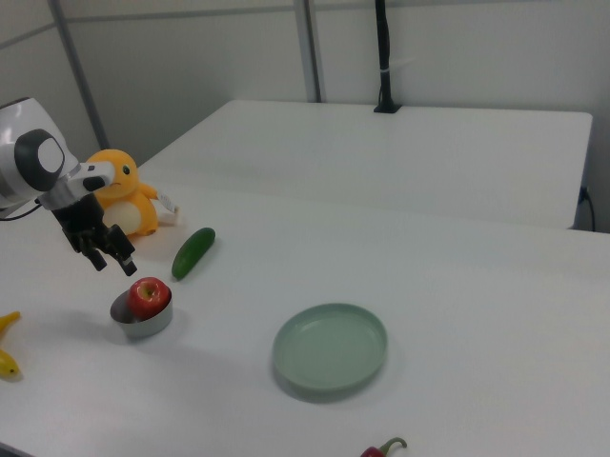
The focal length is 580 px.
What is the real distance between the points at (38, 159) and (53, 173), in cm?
3.2
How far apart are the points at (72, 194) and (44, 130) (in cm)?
11.4
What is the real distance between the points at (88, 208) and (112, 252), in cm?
9.1
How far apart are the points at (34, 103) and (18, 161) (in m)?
0.132
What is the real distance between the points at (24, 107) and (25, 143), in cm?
8.1
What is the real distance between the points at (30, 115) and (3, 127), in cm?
4.6
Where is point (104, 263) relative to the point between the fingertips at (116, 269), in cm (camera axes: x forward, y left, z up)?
2.7, 3.3, 1.1
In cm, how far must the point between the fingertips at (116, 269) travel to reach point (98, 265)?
4.5
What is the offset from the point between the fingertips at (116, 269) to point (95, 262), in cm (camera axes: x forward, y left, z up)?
1.2, 4.4, 1.4
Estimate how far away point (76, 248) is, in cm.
109.1
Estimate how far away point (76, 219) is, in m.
0.984
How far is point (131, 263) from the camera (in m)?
1.045
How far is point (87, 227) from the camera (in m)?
0.996
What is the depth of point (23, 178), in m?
0.831
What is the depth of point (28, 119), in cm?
88.4
